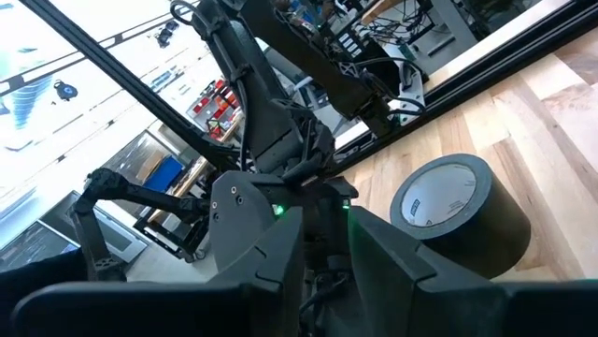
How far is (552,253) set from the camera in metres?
0.252

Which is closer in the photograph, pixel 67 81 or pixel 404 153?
pixel 404 153

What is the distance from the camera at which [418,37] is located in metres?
2.789

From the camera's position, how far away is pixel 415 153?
0.499 meters

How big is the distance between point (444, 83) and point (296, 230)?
568mm

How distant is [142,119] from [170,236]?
1967mm

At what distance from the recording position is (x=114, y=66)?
645mm

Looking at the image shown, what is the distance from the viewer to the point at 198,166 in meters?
3.249

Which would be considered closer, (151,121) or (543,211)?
(543,211)

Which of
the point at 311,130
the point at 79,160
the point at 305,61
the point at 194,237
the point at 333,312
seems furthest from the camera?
the point at 79,160

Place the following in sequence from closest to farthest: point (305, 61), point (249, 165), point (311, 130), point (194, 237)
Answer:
point (311, 130)
point (249, 165)
point (305, 61)
point (194, 237)

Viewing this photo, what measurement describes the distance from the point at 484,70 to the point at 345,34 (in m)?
1.645

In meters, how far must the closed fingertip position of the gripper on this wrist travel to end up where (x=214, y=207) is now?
0.129

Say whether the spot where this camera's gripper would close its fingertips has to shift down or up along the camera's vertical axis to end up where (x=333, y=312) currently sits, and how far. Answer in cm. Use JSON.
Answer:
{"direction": "down", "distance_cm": 9.4}

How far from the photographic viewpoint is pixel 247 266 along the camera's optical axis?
6.2 cm

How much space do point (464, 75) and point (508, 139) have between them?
0.193 meters

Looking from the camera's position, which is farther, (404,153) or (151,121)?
(151,121)

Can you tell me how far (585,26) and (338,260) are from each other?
18.21 inches

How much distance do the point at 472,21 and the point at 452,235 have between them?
2344 millimetres

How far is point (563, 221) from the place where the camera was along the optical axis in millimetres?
262

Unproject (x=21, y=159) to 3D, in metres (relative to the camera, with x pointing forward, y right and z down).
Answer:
(3.525, -3.262, -0.070)

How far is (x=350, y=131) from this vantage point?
30.13 inches

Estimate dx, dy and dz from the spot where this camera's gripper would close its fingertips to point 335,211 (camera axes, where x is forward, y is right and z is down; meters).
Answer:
(0.147, 0.022, 0.020)

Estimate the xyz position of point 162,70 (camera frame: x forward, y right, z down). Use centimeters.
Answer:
(425.6, -192.6, -134.8)

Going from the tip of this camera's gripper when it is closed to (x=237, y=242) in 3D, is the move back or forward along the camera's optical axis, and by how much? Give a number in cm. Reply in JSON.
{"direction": "forward", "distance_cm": 8.5}

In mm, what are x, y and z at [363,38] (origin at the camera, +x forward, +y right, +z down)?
(1986, 439, -838)

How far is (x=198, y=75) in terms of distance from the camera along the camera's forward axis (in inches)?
180.49
